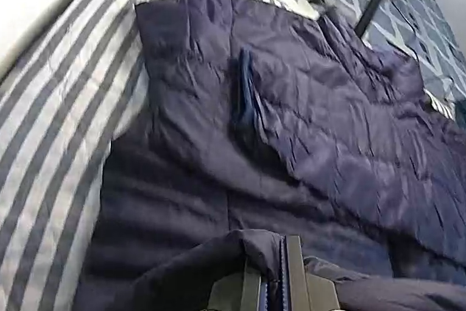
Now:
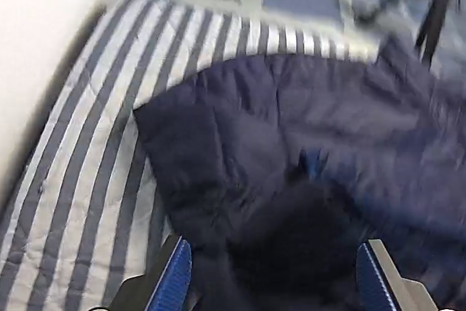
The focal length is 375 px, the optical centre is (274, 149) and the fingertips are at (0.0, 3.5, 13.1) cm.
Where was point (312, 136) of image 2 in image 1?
[251, 47]
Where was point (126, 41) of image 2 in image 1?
out of view
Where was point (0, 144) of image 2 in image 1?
[44, 0]
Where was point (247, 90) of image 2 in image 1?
[213, 10]
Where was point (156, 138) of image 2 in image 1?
[149, 19]
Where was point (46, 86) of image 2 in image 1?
out of view
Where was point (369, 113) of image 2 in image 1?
[299, 49]
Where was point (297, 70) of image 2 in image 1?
[252, 9]
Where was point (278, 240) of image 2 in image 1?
[215, 91]
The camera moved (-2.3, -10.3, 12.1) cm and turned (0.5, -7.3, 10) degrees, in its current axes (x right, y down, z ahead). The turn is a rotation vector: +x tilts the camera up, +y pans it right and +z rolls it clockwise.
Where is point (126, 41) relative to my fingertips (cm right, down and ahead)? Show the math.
Match in image 1: out of view, so can't triangulate
Depth: about 31.5 cm
Right of the camera: about -13.6 cm
Down from the camera: about -9.9 cm
Offset = (right, down, depth) - fingertips = (-13.6, -9.9, 31.5) - (0.0, 3.5, 13.1) = (-13.6, -13.4, 18.4) cm
Is that point where the fingertips would close? no
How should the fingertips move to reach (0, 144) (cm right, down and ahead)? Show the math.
Match in image 1: (44, 0)
Lens distortion: too large to triangulate
Depth: about 20.4 cm
Right of the camera: about -18.5 cm
Down from the camera: about -0.3 cm
Offset = (right, down, depth) - fingertips = (-18.5, -0.3, 20.4) - (0.0, 3.5, 13.1) = (-18.5, -3.8, 7.3) cm
Is that point where the fingertips would close? no
